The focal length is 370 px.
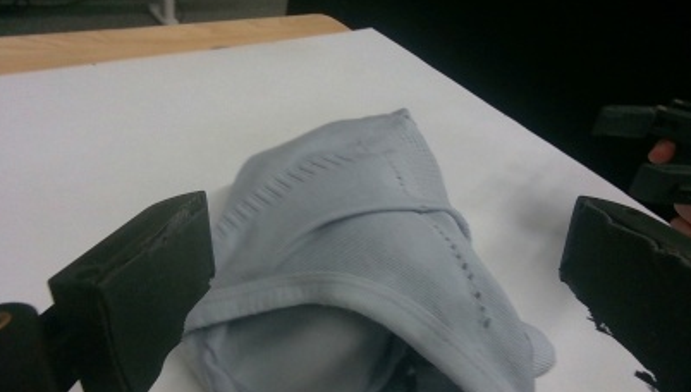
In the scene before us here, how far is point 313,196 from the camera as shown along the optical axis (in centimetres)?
18.0

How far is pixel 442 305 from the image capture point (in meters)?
0.138

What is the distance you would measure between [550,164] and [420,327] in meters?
0.389

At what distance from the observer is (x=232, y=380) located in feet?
0.582

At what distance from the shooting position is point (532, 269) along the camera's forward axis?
0.307 metres

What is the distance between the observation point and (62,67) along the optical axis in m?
0.349

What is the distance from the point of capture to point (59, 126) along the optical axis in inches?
10.71

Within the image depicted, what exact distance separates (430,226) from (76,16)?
1.888m

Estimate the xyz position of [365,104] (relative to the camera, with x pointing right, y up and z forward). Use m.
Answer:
(0.022, 0.102, 0.416)

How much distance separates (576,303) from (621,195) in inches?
8.84

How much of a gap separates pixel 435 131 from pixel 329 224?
28.7 centimetres

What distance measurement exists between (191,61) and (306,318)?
0.318m

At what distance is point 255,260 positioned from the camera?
17.3 centimetres

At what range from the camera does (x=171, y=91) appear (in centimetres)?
33.6

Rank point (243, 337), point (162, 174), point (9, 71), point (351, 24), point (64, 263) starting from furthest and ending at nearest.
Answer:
point (351, 24) > point (9, 71) > point (162, 174) > point (64, 263) > point (243, 337)

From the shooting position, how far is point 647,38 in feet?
2.524

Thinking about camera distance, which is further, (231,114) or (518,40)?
(518,40)

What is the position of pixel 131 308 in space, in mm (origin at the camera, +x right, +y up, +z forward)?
(-36, -19, 63)

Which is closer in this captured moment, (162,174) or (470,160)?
(162,174)

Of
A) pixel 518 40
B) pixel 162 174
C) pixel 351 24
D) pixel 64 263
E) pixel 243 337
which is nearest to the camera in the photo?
pixel 243 337

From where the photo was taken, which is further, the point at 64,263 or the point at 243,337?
the point at 64,263

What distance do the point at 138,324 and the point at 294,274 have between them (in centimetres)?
9.7

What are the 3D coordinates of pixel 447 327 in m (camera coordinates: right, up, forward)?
(0.037, -0.048, 0.134)
